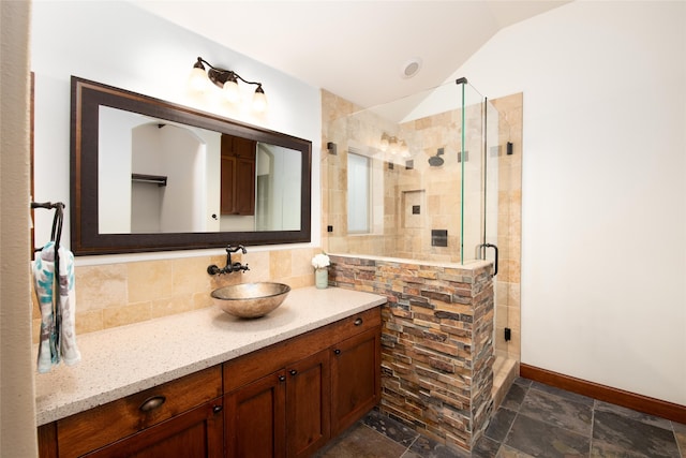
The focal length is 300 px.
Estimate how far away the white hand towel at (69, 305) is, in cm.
90.8
